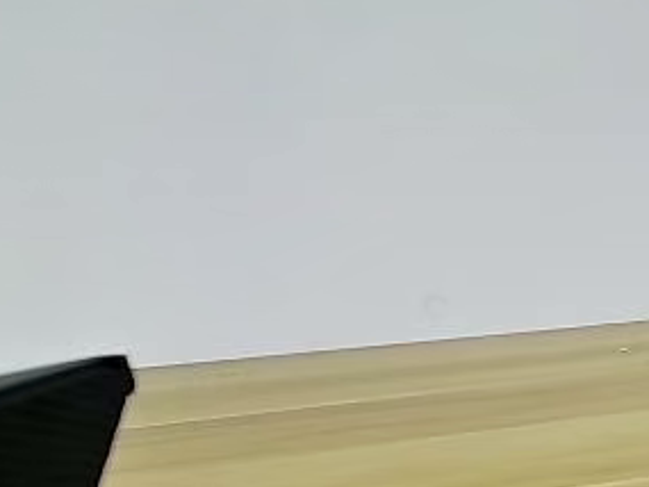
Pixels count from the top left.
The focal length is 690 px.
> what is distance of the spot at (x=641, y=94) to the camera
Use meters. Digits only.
0.666
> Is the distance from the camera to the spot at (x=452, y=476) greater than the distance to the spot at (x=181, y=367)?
No
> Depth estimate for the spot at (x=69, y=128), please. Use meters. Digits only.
0.611
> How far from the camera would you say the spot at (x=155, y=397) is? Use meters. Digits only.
0.584
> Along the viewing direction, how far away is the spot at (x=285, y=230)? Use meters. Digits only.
0.628
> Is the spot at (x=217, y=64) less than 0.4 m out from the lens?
No
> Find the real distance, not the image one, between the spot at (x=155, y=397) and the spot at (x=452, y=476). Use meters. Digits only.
0.292
